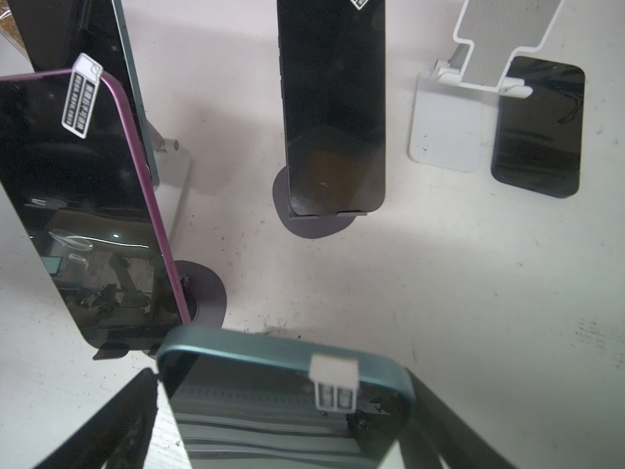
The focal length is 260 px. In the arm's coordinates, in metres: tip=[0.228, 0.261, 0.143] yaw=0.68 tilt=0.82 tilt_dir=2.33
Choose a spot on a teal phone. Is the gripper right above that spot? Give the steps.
Teal phone: pixel (268, 430)
Spot straight below the gripper: (272, 380)
Error right in the image ≈ -0.001 m
Error up in the image ≈ -0.012 m
Image right, in the arm's axes = (cos(yaw), sin(yaw)) = (cos(0.68), sin(0.68)) = (0.778, 0.629)
Image up, in the arm's axes = (-sin(yaw), cos(yaw)) = (-0.629, 0.778)
Move = error right * image right + error up * image up = -0.001 * (0.778, 0.629) + (-0.012) * (-0.629, 0.778) = (0.007, -0.010) m
Goal = tip + move = (0.228, 0.261) + (0.007, -0.010) = (0.235, 0.251) m
Length of the move = sqrt(0.007^2 + (-0.010)^2) = 0.012 m
Lined up (within 0.02 m)? 0.012 < 0.02, so yes
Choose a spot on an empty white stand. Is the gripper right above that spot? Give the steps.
Empty white stand: pixel (445, 122)
Spot straight below the gripper: (272, 380)
Error right in the image ≈ 0.169 m
Error up in the image ≈ 0.206 m
Image right, in the arm's axes = (cos(yaw), sin(yaw)) = (cos(0.68), sin(0.68)) = (0.778, 0.629)
Image up, in the arm's axes = (-sin(yaw), cos(yaw)) = (-0.629, 0.778)
Move = error right * image right + error up * image up = 0.169 * (0.778, 0.629) + 0.206 * (-0.629, 0.778) = (0.002, 0.267) m
Goal = tip + move = (0.228, 0.261) + (0.002, 0.267) = (0.230, 0.528) m
Length of the move = sqrt(0.002^2 + 0.267^2) = 0.267 m
Lined up (within 0.02 m)? 0.267 >= 0.02, so no
